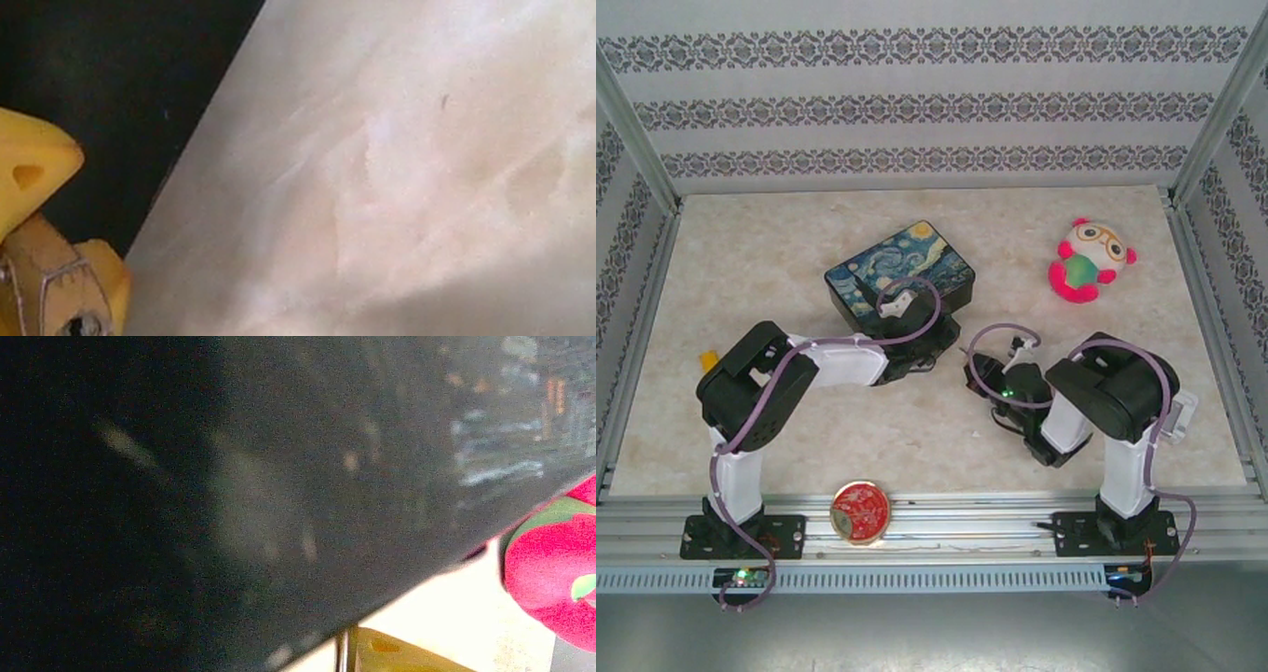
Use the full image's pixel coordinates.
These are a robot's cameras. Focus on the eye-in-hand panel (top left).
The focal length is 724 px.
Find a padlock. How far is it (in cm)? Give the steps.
Location: (57, 320)
Edges: (19, 331), (103, 290)
Apparent size = sqrt((103 - 19)**2 + (331 - 290)**2) = 93 px
Actual size ~ 1.5 cm
Distance from the camera = focal length * actual size / apparent size = 724 * 1.5 / 93 = 11.7 cm
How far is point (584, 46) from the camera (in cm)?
9.6
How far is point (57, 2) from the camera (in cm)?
15.1
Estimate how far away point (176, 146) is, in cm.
18.5
